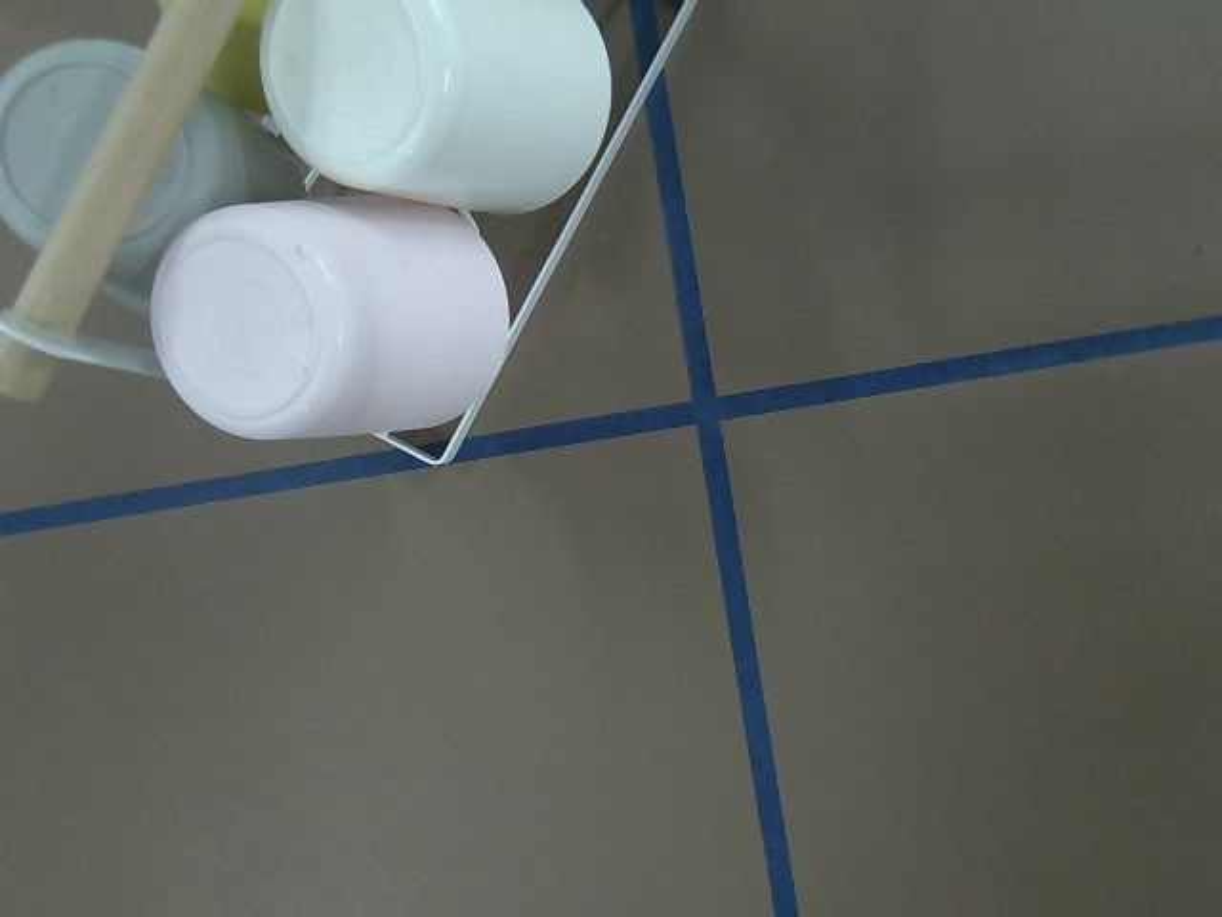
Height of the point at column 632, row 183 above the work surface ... 0.0 centimeters
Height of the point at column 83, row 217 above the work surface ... 17.1 centimeters
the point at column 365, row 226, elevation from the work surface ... 14.3 centimeters
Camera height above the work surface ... 36.8 centimeters
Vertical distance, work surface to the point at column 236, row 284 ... 16.1 centimeters
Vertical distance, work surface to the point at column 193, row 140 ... 15.2 centimeters
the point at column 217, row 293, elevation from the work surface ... 16.0 centimeters
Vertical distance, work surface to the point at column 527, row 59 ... 13.2 centimeters
